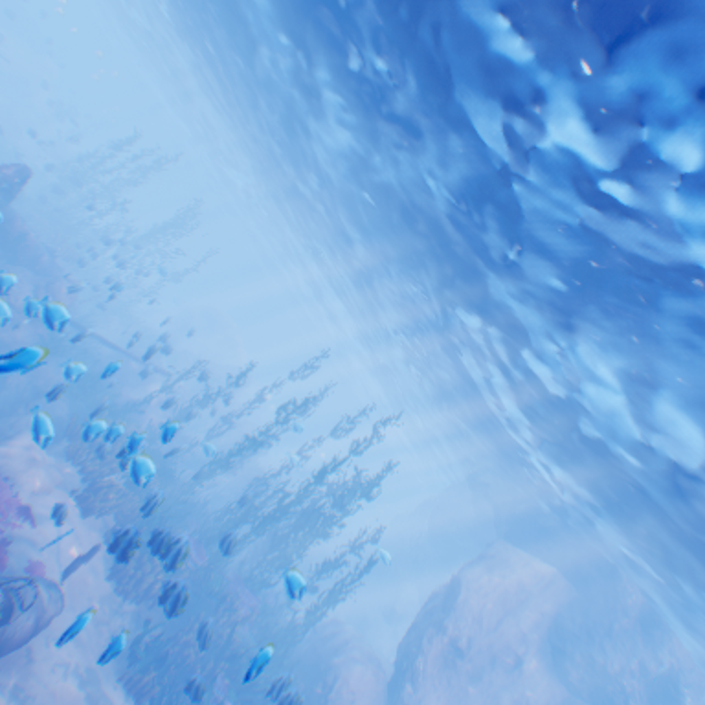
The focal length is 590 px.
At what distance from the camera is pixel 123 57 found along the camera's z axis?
71.4m

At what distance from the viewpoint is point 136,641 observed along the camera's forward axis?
15.5 m

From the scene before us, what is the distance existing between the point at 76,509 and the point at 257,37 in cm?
1681

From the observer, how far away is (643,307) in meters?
11.2

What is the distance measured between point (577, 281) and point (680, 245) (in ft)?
12.0

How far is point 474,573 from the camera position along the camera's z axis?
934 inches

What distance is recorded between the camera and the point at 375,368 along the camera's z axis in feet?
164

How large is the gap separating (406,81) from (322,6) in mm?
3730

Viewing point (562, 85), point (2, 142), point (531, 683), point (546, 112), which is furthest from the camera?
point (2, 142)

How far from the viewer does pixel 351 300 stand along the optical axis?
39.5 meters

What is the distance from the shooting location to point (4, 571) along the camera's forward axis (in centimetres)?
1317

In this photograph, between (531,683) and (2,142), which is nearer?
(531,683)

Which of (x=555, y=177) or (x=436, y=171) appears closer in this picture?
(x=555, y=177)

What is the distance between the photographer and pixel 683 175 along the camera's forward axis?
8.01 m

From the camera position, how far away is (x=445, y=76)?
467 inches

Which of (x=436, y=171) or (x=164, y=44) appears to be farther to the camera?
(x=164, y=44)

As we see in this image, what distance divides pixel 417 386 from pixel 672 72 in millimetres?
31898

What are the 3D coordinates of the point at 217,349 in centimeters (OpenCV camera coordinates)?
(-1070, -69, 5016)

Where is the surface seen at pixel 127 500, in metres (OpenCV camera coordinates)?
(-6.21, 3.96, 18.37)

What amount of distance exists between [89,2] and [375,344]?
5690 centimetres

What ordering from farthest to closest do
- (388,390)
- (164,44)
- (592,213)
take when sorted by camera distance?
(388,390)
(164,44)
(592,213)

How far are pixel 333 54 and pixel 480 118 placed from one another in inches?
265

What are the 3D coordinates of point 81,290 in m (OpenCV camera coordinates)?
(-8.55, -2.17, 19.89)
